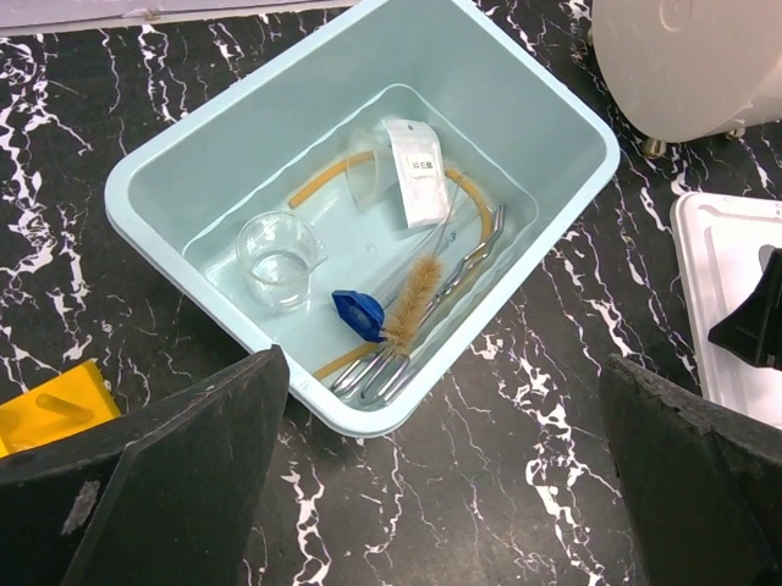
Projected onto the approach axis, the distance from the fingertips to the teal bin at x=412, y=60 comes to 36 cm.
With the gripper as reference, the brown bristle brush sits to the left.
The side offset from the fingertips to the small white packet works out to 3 cm left.
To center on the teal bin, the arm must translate left.
